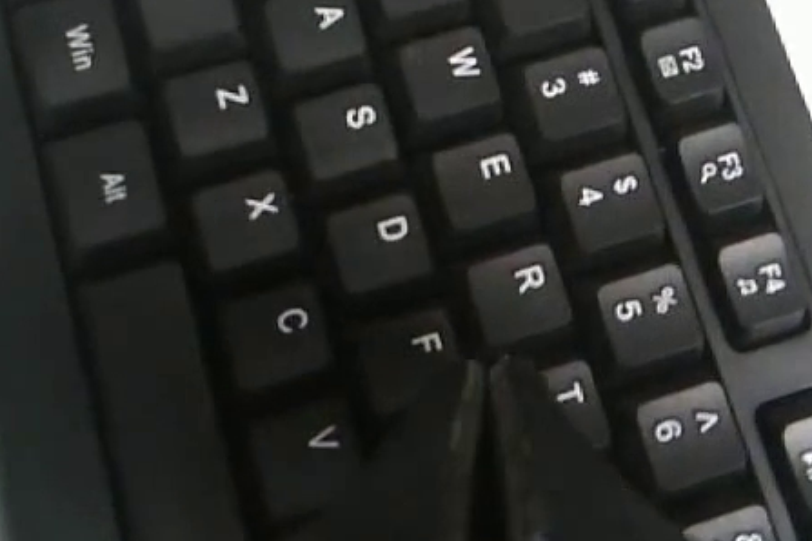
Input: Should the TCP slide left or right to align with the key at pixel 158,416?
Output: left
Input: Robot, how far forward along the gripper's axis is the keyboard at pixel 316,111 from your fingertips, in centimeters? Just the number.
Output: 4.3
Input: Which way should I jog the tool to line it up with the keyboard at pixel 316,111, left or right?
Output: left
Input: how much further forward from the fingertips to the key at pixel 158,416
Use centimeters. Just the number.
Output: 1.7
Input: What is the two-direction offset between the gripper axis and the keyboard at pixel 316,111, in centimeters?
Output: left: 2.7 and up: 3.9
